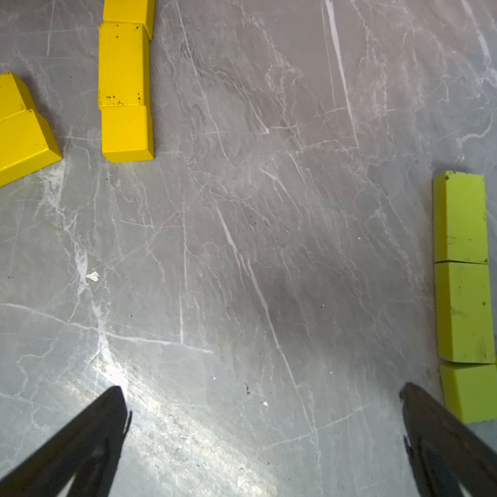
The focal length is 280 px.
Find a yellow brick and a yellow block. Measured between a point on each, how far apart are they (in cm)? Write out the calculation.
Yellow brick: pixel (122, 38), depth ≈ 19.6 cm
Yellow block: pixel (136, 16), depth ≈ 20.0 cm
Offset across the image ≈ 1.9 cm
Depth offset = 20.0 - 19.6 = 0.4 cm
Straight-line distance = √(offset across the image² + depth offset²) = √(1.9² + 0.4²) = 1.9 cm
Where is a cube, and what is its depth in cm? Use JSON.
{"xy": [470, 382], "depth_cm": 17.7}
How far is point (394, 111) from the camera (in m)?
0.22
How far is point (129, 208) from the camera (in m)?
0.19
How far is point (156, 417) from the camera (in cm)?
17.5
